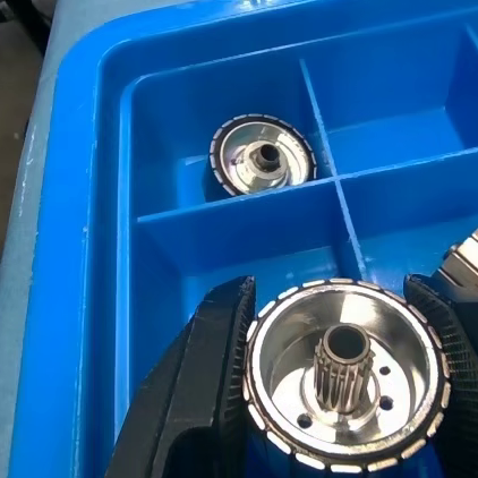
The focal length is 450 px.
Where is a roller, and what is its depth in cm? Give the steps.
Position in the image: (344, 375)
Edges: (265, 462), (410, 306)
Size in the image = sqrt((410 - 265)^2 + (462 - 306)^2) = 213 px
Physical size: about 3.8 cm
Distance from the camera = focal length * physical size / size in the image = 450 * 3.8 / 213 = 8.0 cm
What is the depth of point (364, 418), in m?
0.076
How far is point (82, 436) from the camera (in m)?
0.083
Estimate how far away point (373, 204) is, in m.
0.134
